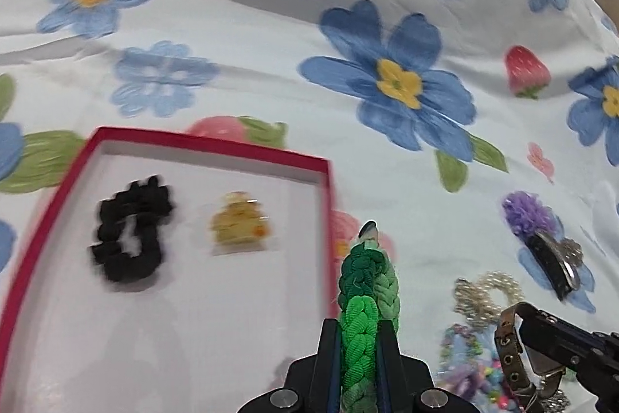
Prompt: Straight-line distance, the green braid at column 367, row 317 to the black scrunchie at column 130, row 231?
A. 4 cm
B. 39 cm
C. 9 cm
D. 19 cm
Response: D.

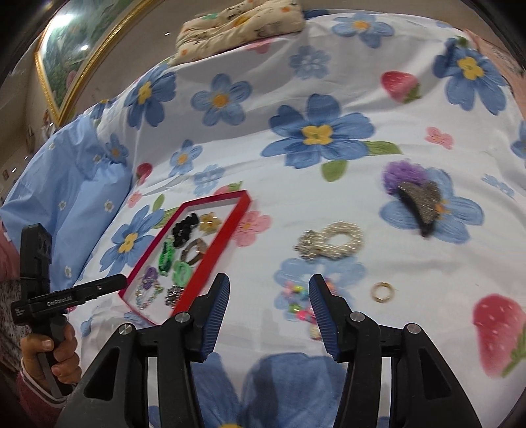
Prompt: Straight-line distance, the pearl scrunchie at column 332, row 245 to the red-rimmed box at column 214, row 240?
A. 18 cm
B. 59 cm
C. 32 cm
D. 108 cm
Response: A.

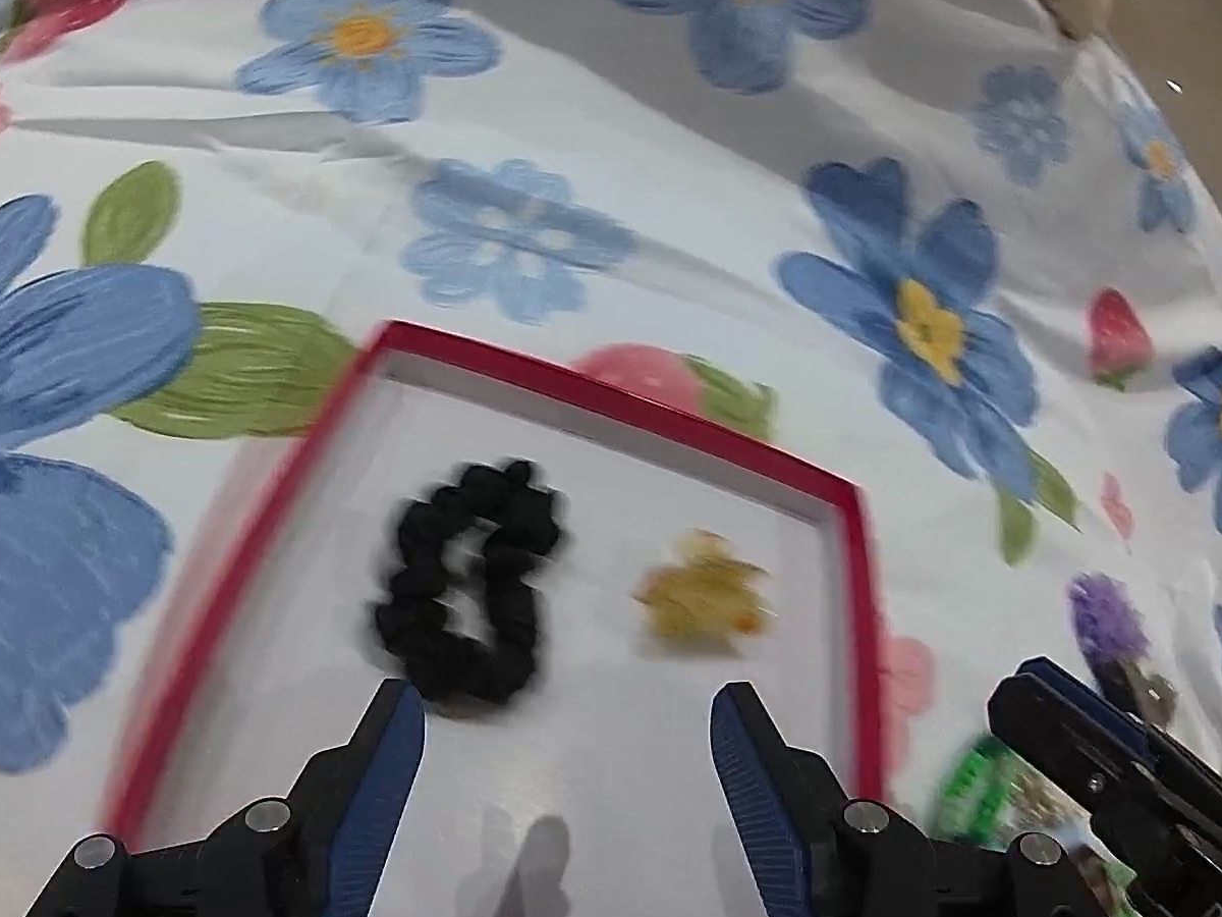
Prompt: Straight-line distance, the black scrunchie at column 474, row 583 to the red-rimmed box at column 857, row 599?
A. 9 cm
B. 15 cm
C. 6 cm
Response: B.

